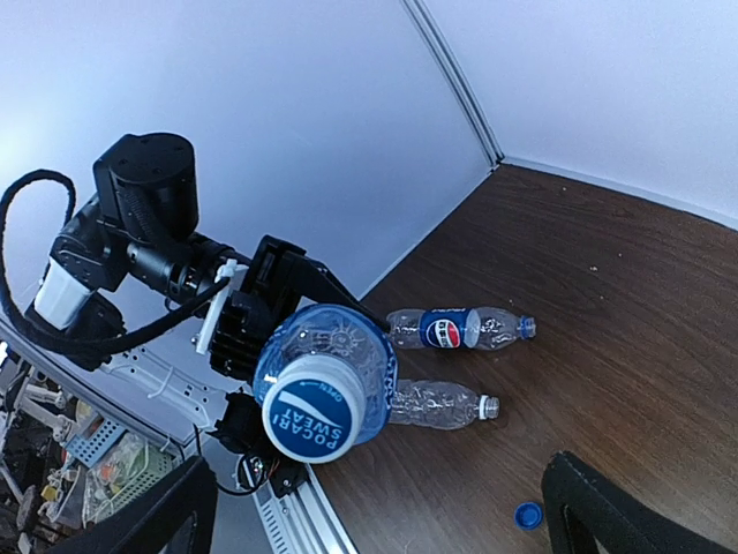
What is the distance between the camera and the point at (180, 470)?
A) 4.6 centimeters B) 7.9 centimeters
B
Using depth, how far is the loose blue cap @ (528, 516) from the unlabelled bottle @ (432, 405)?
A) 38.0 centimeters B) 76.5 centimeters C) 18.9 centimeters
C
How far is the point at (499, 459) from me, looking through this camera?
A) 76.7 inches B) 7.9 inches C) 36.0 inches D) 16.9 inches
D
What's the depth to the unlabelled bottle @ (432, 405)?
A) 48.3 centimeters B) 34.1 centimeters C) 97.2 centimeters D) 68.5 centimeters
A
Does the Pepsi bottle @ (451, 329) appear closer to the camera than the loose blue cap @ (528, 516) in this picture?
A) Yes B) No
B
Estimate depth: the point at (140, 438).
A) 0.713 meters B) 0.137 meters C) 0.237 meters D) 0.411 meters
A
